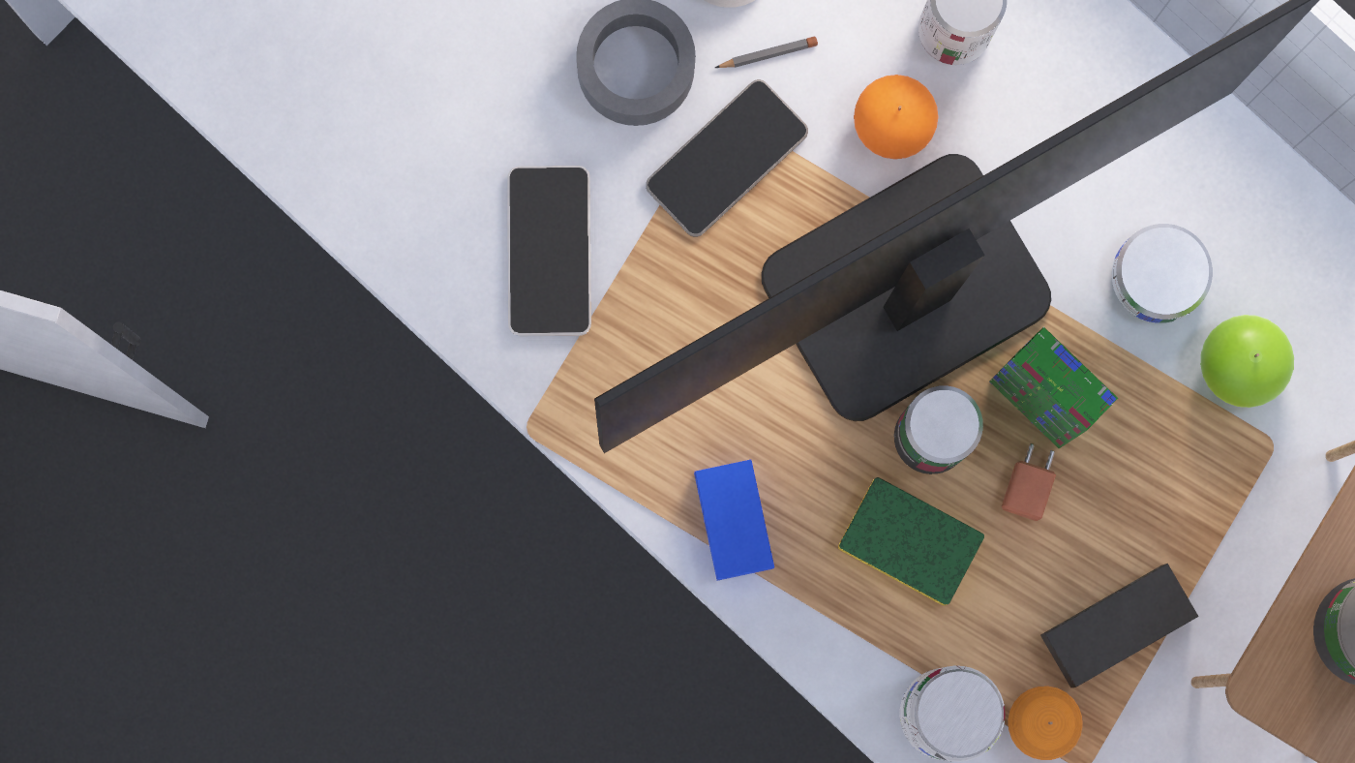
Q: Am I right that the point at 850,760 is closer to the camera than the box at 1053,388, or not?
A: No.
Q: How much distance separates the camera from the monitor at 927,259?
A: 252cm.
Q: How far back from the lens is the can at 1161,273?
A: 277cm.
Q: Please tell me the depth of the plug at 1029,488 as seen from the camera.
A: 275cm.
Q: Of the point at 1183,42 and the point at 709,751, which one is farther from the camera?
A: The point at 709,751.
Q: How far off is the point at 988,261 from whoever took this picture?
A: 279cm.
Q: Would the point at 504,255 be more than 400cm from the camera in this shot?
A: No.
